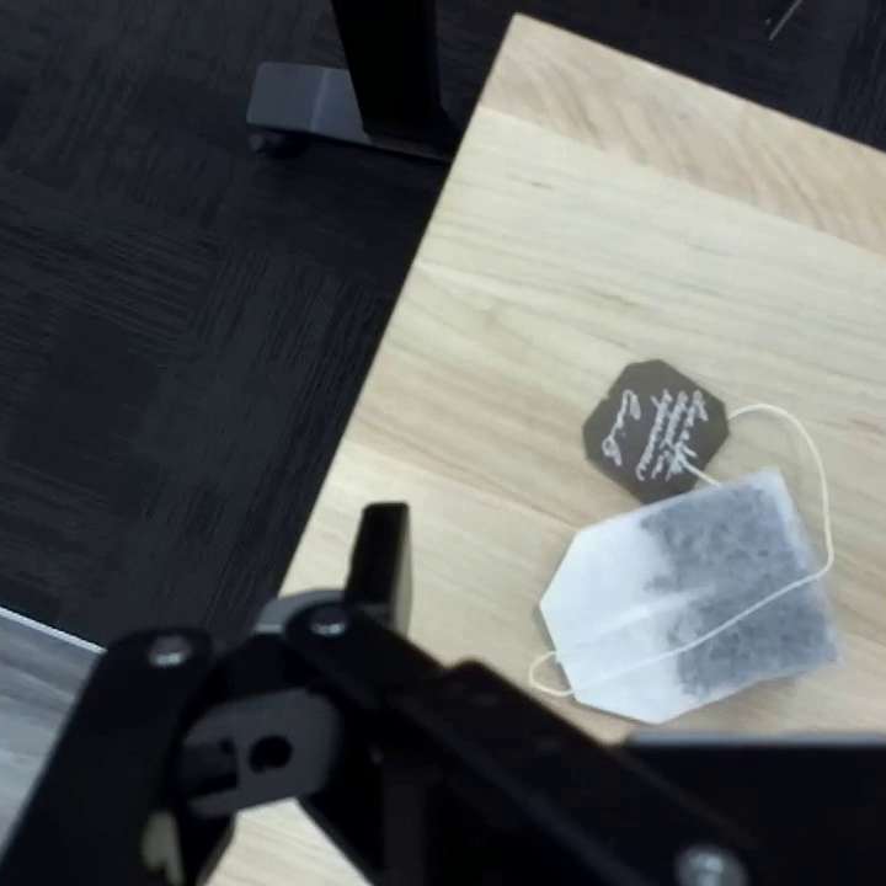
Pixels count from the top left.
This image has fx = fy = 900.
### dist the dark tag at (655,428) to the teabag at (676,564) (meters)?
0.030 m

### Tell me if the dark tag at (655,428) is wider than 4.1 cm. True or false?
False

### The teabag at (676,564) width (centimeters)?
5.9 cm

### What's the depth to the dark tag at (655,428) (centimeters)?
20.2 cm

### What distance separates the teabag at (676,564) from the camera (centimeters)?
19.6 cm

